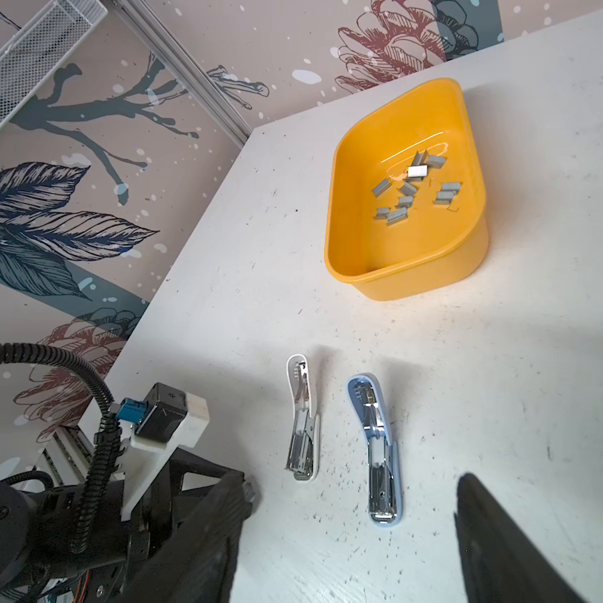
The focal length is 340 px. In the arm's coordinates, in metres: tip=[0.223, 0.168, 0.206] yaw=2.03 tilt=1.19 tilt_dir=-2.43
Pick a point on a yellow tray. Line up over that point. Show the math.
Yellow tray: pixel (428, 126)
Going straight down, the gripper lands at: (500, 534)
Offset right in the picture ≈ 0.029 m, ignoring height (the point only appears left of the landing spot because of the viewpoint)
Offset up in the picture ≈ 0.407 m
Picture right, in the arm's axes = (cos(yaw), sin(yaw)) = (cos(2.03), sin(2.03)) = (-0.443, 0.896)
Picture up, in the arm's axes = (-sin(yaw), cos(yaw)) = (-0.896, -0.443)
Move = offset right × picture right + offset up × picture up = 0.029 × (-0.443, 0.896) + 0.407 × (-0.896, -0.443) = (-0.378, -0.154) m
Goal = tip + move = (0.223, 0.168) + (-0.378, -0.154) = (-0.155, 0.014) m
Distance to move = √((-0.378)² + (-0.154)²) = 0.408 m
Lined up to begin with (within 0.02 m)? 0.408 ≥ 0.02, so no
